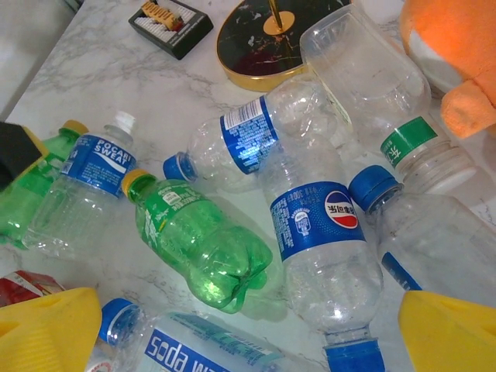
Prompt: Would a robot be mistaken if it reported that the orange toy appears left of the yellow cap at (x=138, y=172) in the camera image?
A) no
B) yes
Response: B) yes

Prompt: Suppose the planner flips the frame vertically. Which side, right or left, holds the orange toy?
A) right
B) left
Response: A) right

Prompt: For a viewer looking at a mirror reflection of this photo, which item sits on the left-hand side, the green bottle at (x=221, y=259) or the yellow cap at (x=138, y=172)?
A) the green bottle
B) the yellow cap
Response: A) the green bottle

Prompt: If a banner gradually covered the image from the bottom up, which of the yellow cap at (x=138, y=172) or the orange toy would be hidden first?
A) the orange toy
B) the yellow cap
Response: B) the yellow cap

